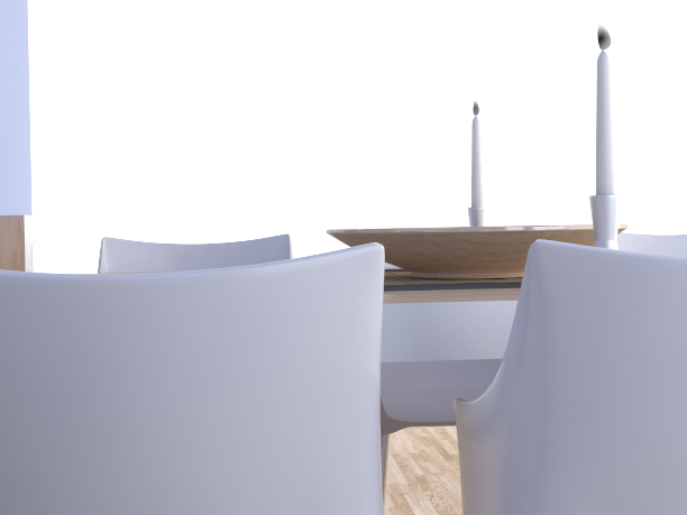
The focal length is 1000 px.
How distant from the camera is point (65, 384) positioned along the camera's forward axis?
829mm

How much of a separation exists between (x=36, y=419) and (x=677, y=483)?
22.5 inches

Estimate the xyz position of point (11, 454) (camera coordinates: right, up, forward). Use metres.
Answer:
(-0.28, -0.17, 0.85)

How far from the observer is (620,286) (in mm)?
882

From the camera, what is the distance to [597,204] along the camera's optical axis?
50.2 inches

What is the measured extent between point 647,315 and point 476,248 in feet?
1.90

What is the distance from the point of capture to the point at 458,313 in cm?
114

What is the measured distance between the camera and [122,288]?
813mm

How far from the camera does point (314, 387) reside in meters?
0.88

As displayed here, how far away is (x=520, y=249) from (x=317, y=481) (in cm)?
66

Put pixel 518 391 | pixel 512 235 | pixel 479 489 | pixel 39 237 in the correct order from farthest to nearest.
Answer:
pixel 39 237, pixel 512 235, pixel 479 489, pixel 518 391

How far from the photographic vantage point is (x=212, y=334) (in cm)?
83

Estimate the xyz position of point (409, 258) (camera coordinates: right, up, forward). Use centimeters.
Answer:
(10, 0, 153)

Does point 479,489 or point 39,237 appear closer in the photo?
point 479,489

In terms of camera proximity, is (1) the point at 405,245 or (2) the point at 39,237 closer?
(1) the point at 405,245

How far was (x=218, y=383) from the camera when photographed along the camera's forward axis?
843mm

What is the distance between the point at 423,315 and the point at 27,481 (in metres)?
0.48

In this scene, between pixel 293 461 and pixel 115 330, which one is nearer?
pixel 115 330

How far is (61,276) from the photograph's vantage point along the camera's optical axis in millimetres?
812

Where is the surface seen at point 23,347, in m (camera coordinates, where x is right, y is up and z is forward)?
(-0.26, -0.07, 0.83)

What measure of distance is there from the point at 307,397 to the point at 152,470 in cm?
14

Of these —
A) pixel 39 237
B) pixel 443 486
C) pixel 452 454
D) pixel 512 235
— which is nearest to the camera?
pixel 512 235

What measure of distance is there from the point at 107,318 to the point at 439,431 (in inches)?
126
